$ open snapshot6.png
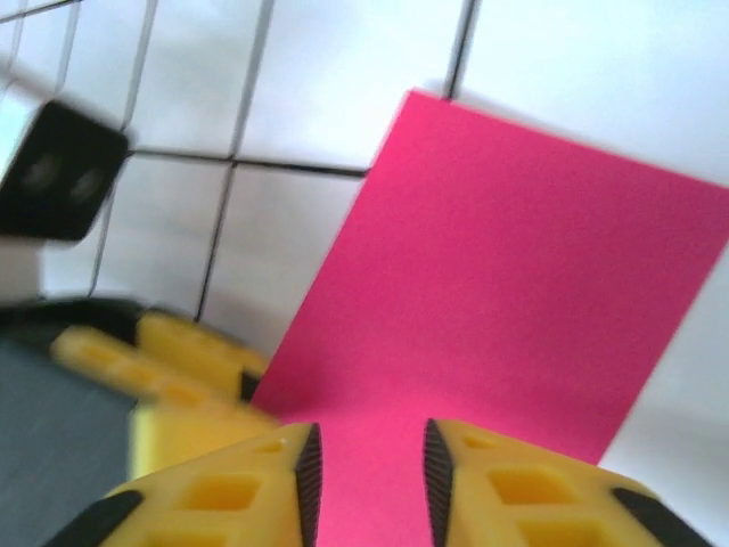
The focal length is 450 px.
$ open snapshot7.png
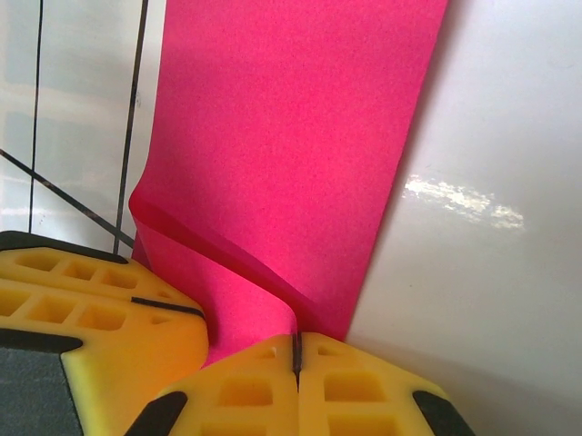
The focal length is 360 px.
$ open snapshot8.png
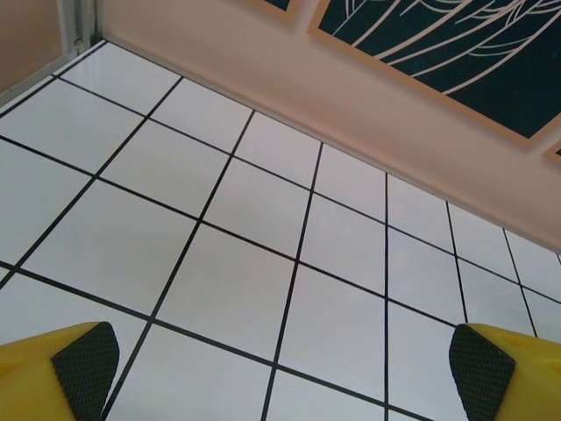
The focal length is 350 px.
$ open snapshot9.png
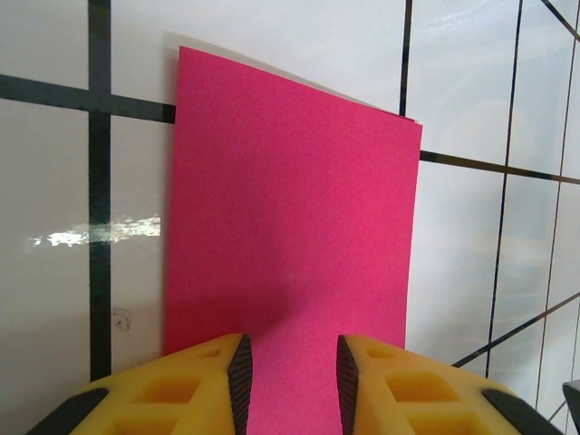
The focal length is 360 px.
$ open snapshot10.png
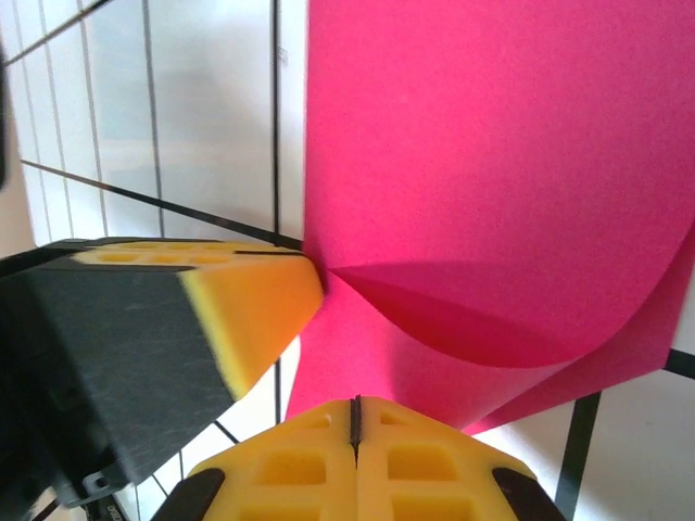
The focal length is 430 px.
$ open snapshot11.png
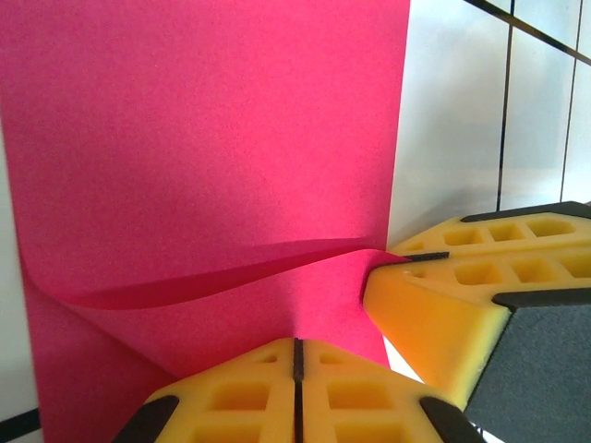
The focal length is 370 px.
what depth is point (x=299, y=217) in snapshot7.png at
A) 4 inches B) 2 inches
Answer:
A
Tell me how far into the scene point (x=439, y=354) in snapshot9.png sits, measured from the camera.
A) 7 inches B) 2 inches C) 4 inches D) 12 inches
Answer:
A
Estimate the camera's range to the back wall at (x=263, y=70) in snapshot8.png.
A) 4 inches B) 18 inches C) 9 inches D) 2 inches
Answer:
B
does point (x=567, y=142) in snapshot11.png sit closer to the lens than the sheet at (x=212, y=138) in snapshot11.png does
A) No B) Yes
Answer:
A
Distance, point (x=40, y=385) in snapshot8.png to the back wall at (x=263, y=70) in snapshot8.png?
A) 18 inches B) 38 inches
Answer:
A
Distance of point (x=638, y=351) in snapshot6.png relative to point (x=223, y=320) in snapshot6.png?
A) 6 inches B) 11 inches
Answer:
A
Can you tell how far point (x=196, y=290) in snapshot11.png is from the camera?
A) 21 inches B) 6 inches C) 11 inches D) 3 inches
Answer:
D
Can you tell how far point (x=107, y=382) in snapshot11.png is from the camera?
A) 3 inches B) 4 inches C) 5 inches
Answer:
A
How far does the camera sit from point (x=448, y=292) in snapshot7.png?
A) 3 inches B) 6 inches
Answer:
A
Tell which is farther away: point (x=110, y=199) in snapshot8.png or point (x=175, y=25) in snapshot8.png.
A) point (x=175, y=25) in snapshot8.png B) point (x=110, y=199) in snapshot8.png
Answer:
A
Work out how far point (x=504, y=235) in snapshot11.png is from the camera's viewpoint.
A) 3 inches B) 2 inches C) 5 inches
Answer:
C
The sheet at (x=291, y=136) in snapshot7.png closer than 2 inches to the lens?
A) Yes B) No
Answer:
B
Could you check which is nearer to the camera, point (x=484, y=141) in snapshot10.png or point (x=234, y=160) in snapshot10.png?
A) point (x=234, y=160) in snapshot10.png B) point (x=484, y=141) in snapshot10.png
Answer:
B
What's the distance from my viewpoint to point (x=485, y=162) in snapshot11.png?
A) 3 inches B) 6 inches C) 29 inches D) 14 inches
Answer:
B
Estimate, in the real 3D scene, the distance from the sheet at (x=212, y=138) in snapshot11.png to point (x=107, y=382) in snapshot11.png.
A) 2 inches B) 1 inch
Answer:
A
